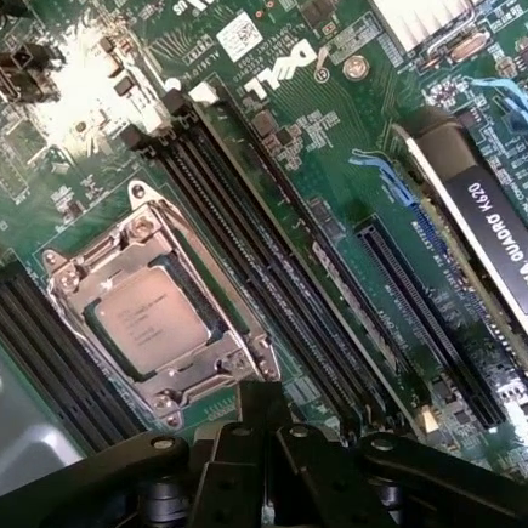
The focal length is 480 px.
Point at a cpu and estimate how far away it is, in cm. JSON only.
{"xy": [153, 318], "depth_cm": 20.4}
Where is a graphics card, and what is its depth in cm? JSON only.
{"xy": [515, 267], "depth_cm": 10.1}
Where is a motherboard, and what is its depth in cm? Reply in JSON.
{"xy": [321, 182], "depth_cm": 17.6}
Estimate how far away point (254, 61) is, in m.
0.170
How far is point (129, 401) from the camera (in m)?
0.234
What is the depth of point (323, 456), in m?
0.094
